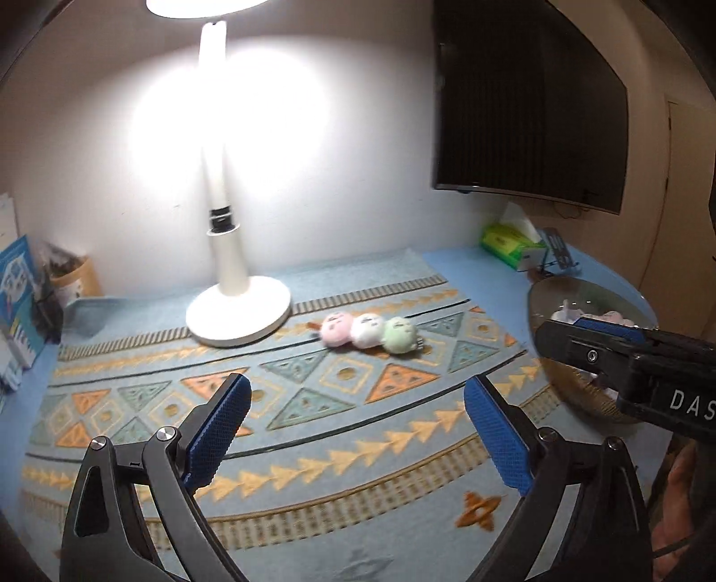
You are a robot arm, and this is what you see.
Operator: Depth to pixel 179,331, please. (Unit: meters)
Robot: About 0.334 m
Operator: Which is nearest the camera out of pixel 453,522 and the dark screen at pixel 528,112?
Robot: Pixel 453,522
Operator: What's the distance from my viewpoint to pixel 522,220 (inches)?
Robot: About 20.2 in
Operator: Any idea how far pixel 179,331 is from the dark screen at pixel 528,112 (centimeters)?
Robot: About 70.0 cm
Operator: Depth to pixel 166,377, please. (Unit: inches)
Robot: About 10.4 in
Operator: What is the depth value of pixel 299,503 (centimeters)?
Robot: About 16.8 cm
